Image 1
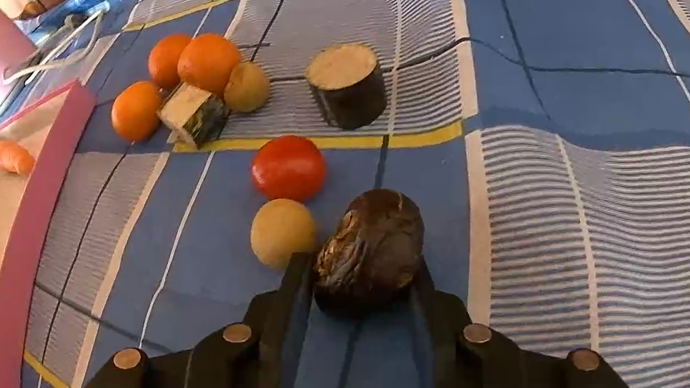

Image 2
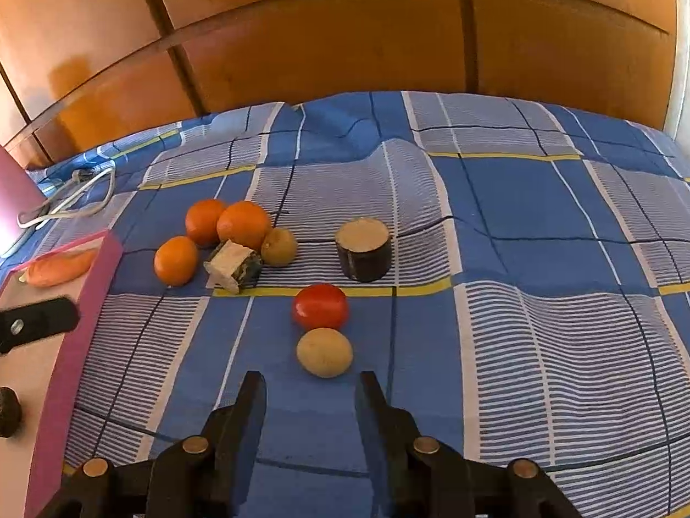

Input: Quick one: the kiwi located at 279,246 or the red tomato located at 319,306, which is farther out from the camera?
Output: The kiwi.
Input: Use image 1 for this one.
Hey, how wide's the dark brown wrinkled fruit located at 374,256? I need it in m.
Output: 0.027 m.
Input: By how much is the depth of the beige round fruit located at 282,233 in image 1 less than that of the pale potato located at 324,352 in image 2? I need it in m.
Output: 0.037 m.
